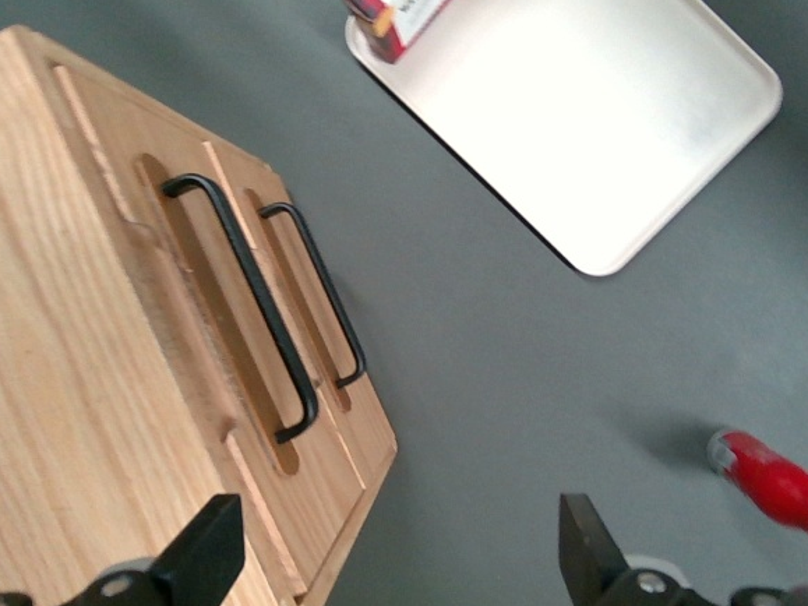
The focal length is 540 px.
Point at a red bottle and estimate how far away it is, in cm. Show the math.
Location: (783, 492)
Opposite edges: (772, 519), (803, 471)
Span in pixels = sqrt((803 - 772)**2 + (519 - 471)**2) = 57 px
Real span ~ 4.9 cm
Depth = focal length * real span / span in pixels = 540 * 4.9 / 57 = 46.4 cm
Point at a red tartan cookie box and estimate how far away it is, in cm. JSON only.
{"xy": [392, 11], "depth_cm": 47.7}
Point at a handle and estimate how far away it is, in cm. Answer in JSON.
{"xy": [176, 186], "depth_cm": 31.2}
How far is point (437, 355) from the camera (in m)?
0.590
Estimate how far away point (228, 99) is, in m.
0.585
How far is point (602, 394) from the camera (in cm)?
57.6
